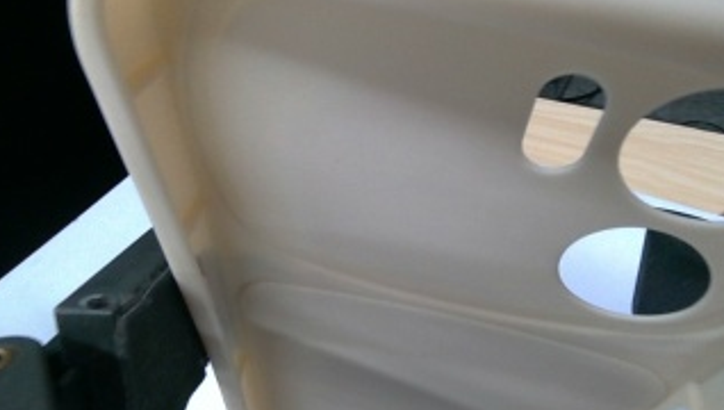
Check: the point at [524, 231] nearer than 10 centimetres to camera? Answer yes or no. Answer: yes
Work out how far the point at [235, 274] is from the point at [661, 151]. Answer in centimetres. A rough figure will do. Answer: Approximately 35 centimetres.
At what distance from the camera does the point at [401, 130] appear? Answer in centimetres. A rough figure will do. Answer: 6 centimetres.
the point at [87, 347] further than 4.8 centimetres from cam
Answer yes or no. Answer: yes
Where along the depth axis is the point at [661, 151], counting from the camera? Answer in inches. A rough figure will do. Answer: Close to 13 inches.
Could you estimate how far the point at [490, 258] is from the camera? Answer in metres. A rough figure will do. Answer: 0.07 metres.
